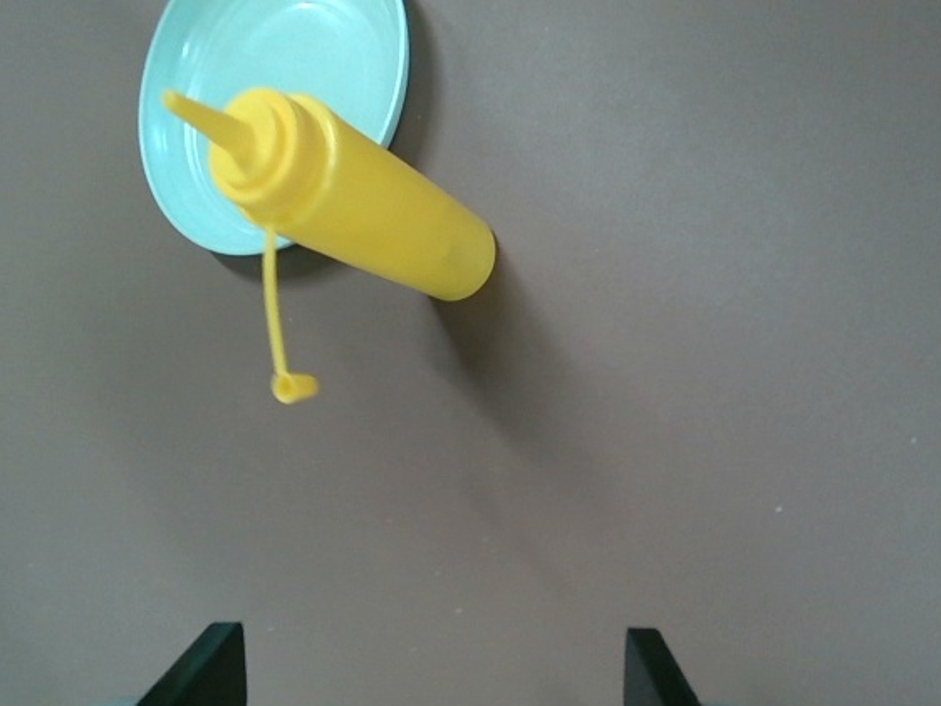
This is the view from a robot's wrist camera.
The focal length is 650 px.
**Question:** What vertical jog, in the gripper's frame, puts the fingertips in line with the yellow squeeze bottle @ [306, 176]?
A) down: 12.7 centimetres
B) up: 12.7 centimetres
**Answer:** B

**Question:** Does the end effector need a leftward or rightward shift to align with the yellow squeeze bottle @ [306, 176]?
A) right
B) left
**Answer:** B

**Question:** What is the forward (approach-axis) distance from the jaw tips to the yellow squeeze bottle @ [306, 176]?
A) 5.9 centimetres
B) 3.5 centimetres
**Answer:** A

